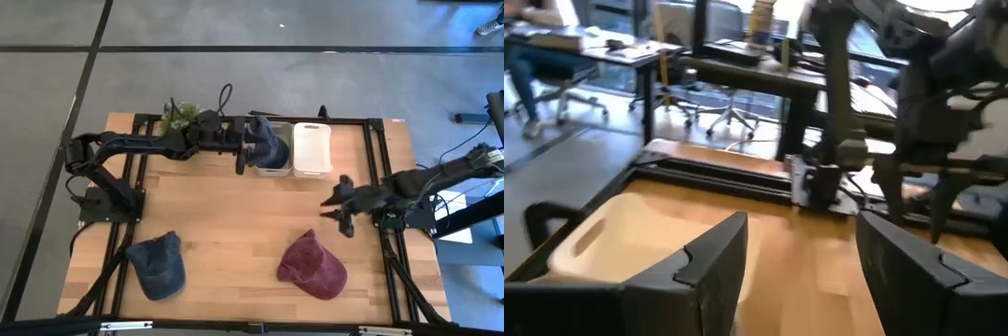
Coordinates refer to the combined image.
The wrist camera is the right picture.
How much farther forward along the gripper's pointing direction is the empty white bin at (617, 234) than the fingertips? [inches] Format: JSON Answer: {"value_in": 9}
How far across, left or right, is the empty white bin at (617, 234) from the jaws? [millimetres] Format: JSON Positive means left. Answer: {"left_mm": 216}
